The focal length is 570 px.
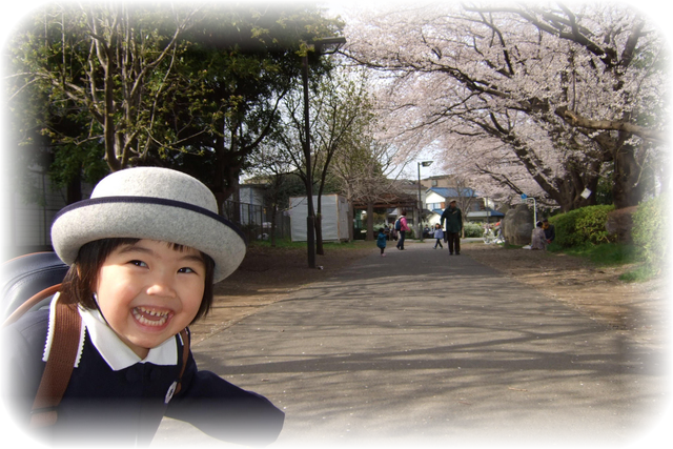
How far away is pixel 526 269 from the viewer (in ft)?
45.5

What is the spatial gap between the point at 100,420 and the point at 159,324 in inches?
12.5

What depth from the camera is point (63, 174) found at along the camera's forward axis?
1023 centimetres

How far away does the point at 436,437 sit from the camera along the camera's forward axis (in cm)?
351

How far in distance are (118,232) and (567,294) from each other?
895 cm

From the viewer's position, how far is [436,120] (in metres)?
17.3

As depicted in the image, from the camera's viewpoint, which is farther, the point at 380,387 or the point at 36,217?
the point at 36,217

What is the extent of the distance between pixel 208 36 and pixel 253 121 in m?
3.87

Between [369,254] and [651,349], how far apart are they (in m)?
17.6

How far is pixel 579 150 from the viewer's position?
17984 mm

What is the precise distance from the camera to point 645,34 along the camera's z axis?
13.0m

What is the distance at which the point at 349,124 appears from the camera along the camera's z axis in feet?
68.4

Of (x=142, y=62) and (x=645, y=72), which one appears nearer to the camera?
(x=142, y=62)

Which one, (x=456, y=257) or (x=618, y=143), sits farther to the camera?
(x=456, y=257)

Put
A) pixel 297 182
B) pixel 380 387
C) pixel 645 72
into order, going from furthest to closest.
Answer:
pixel 297 182 > pixel 645 72 > pixel 380 387

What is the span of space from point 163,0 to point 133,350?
981 cm

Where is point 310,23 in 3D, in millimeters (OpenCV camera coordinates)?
(-546, -4253, 12117)

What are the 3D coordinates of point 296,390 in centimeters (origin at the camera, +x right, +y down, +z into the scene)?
(-32, 130, 448)

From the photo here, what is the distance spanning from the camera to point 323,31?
1095cm

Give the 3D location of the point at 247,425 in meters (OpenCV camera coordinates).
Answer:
(-0.31, 0.71, 2.03)

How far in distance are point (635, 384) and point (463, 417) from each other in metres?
1.60

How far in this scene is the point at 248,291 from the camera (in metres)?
10.9

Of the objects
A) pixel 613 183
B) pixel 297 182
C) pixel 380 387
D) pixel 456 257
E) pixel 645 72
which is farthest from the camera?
pixel 297 182
